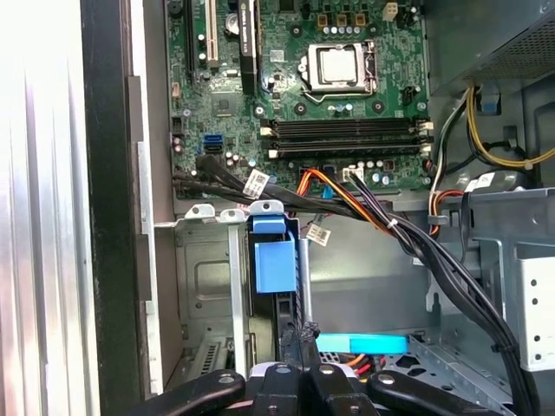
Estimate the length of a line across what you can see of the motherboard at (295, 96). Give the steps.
Real size ≈ 24.5 cm
Edges: (170, 96), (426, 96)
Size in pixels = 426 − 170 = 256 px
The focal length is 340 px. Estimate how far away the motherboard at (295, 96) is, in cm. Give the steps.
Depth = focal length × real size / size in pixels = 340 × 24.5 / 256 = 32.5 cm
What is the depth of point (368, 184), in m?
0.33
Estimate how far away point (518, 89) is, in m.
0.34
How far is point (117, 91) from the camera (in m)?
0.16
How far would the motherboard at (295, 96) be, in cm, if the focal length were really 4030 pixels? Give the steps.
Depth = focal length × real size / size in pixels = 4030 × 24.5 / 256 = 385.7 cm
